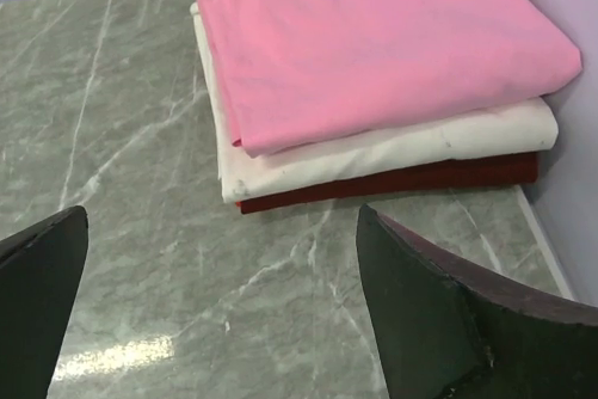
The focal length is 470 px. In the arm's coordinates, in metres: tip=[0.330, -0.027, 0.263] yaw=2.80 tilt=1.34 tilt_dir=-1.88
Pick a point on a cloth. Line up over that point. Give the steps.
Cloth: pixel (402, 26)
Where the gripper would land: (277, 326)
Offset right in the image ≈ 0.113 m
Offset up in the image ≈ 0.210 m
Image right, in the arm's axes = (cos(yaw), sin(yaw)) = (cos(2.80), sin(2.80)) = (-0.942, 0.335)
Image up, in the arm's axes = (-sin(yaw), cos(yaw)) = (-0.335, -0.942)
Move = offset right * image right + offset up * image up = 0.113 * (-0.942, 0.335) + 0.210 * (-0.335, -0.942) = (-0.177, -0.160) m
Goal = tip + move = (0.330, -0.027) + (-0.177, -0.160) = (0.153, -0.187) m
Distance to move = sqrt((-0.177)^2 + (-0.160)^2) = 0.239 m
Already lined up (within 0.02 m)? 0.239 >= 0.02, so no
